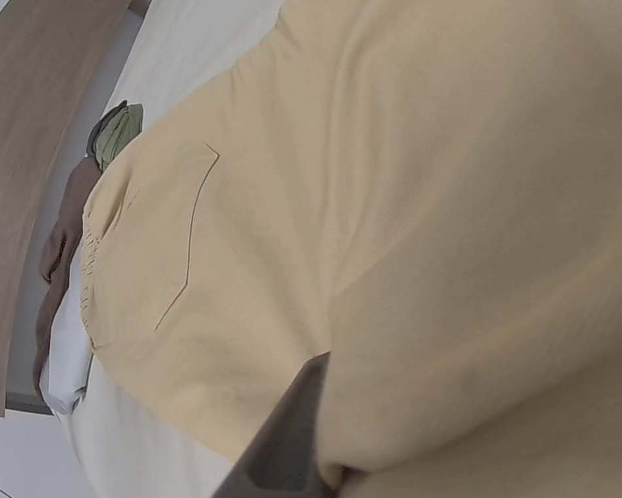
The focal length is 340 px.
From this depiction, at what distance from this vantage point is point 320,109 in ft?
0.591

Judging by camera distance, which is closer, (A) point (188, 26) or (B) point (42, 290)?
(A) point (188, 26)

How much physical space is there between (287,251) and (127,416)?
24.5cm

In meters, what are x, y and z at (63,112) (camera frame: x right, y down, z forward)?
(-0.782, -0.384, 0.880)

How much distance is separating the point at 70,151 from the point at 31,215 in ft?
0.743

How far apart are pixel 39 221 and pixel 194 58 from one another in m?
0.781

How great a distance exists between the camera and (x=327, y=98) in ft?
0.574

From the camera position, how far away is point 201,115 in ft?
0.900

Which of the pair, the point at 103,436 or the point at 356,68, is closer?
the point at 356,68

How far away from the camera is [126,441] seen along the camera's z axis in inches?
11.15

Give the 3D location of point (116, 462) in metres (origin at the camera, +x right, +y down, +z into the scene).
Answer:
(-0.193, 0.217, 0.298)

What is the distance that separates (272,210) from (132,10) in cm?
143.0

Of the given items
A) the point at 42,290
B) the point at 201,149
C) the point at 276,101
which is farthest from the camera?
the point at 42,290

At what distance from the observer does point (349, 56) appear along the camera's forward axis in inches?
6.13

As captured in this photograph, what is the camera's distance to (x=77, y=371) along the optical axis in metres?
0.399

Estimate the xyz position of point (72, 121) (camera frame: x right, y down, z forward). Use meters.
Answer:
(-0.758, -0.362, 0.905)

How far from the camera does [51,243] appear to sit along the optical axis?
528 millimetres

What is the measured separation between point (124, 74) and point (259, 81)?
2.865ft

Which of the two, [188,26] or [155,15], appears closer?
[188,26]

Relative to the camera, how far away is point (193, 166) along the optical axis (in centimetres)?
26.9

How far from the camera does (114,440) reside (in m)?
0.307

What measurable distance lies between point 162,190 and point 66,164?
86.0 centimetres

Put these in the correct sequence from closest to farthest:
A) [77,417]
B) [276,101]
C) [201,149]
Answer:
1. [276,101]
2. [201,149]
3. [77,417]
